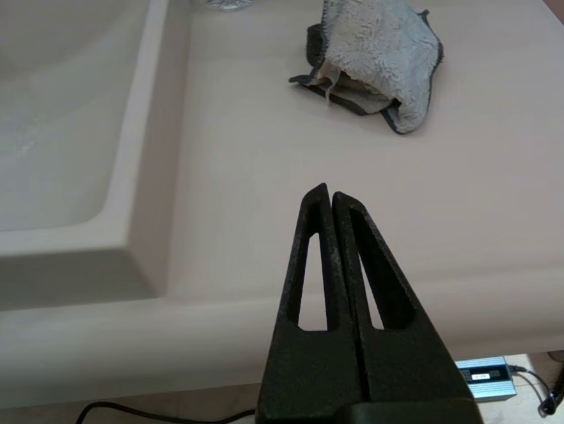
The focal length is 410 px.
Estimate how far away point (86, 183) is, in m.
0.308
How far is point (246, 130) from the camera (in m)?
0.314
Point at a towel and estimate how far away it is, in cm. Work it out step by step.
Location: (379, 58)
Edges: (319, 23), (433, 76)
Span in pixels = √((433 - 319)² + (76 - 23)²) = 126 px
Real span ≈ 9.5 cm
Depth = focal length · real span / span in pixels = 410 · 9.5 / 126 = 30.9 cm
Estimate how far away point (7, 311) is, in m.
0.230
